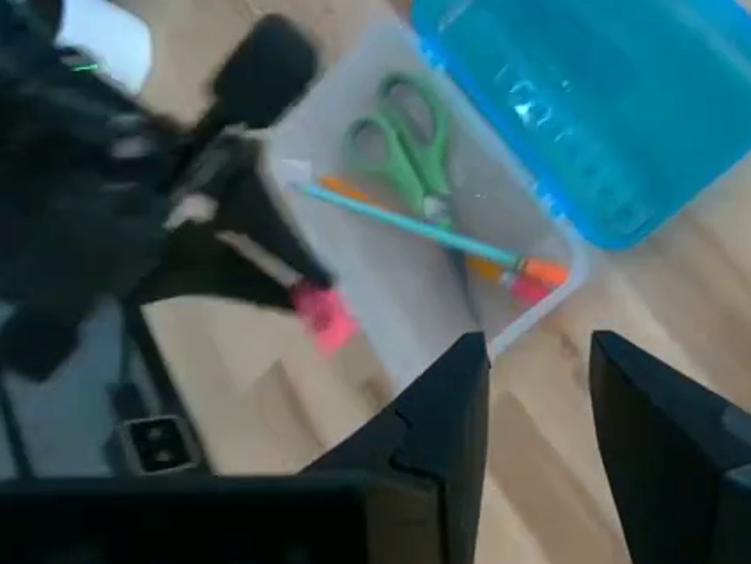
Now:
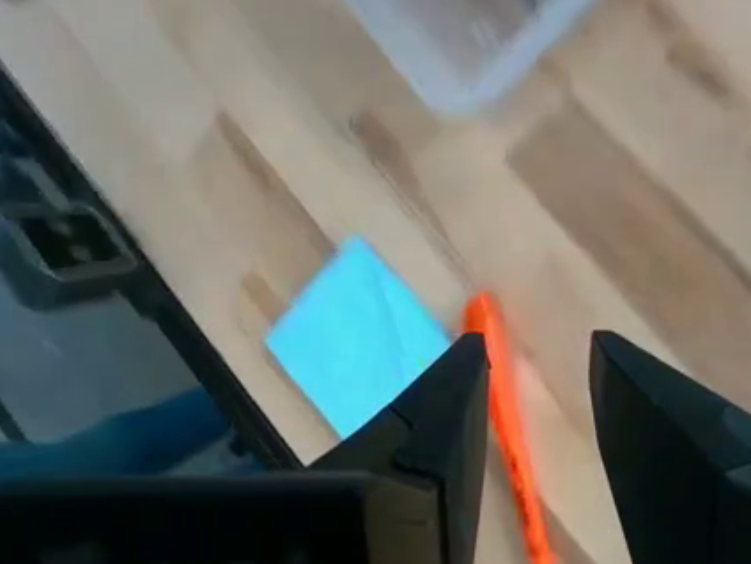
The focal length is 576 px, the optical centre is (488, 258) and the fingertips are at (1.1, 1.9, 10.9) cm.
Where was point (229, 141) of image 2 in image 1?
[279, 382]
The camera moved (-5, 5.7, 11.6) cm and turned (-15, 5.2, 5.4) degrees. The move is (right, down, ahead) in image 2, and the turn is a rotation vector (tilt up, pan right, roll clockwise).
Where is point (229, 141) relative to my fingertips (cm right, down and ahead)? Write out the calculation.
Same point in image 1: (279, 382)
Lens distortion: small
Without the rotation = (279, 382) rotated by (15, -5.2, -5.4) degrees = (230, 253)
Shift in y = 253 - 141 = 112 px
Pixels from centre = 253 - 258 = -5 px
Depth = (focal length * move down - pixels from centre * move ahead) / shift = (576 * 5.7 - (-5) * 11.6) / 112 = (3283.2 - (-58)) / 112 = 3341.2 / 112 = 29.8 cm
Right of the camera = (x - centre x) * depth / focal length = (229 - 488) * 29.8 / 576 = -13.4 cm
Down from the camera = (y - centre y) * depth / focal length = (141 - 258) * 29.8 / 576 = -6.1 cm
From the fingertips = (right, down, depth) - fingertips = (-13.4, -6.1, 29.8) - (1.1, 1.9, 10.9) = (-14.5, -8.0, 18.9) cm
If I closed now, would that point be between the fingertips? no
